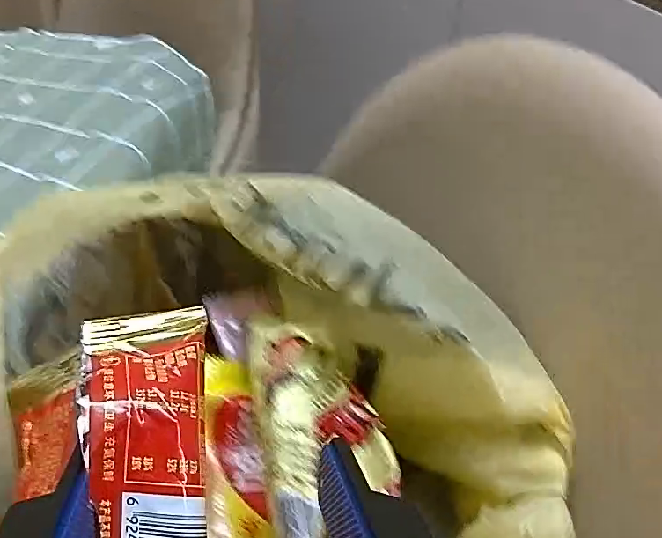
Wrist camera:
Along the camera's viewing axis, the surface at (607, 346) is 0.186 m out.
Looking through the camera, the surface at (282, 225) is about 0.219 m away.
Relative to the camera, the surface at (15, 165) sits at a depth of 0.313 m.
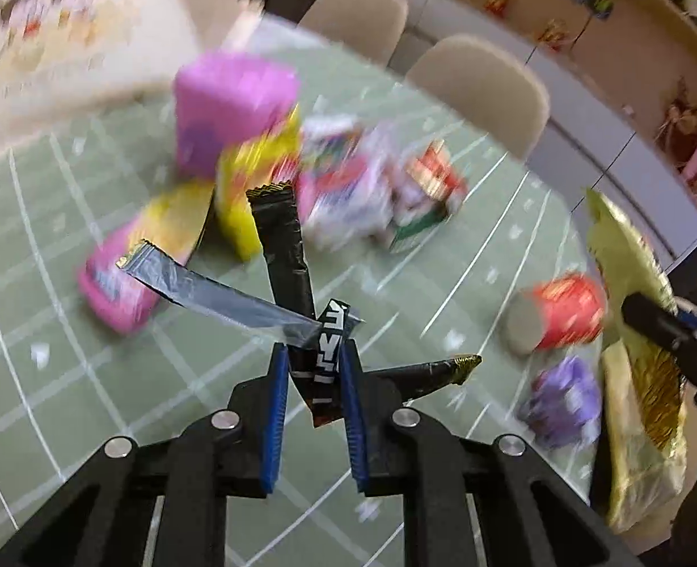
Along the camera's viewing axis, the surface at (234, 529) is 0.143 m out.
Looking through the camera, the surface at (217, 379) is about 0.185 m away.
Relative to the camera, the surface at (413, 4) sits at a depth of 0.965 m.
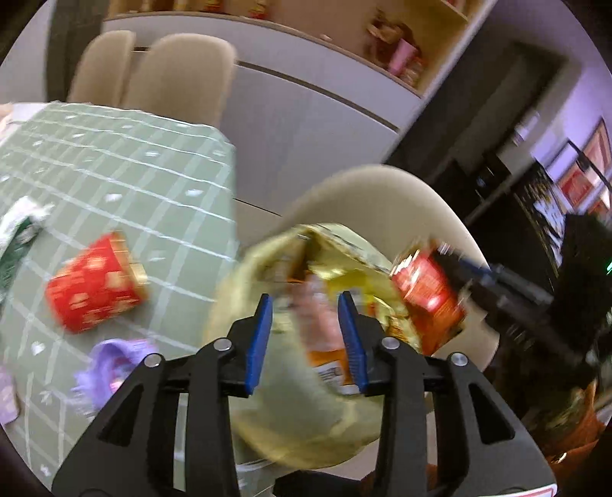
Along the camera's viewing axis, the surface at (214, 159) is 0.315 m out.
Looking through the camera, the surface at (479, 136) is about 1.916 m away.
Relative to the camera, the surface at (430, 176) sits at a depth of 2.488 m.
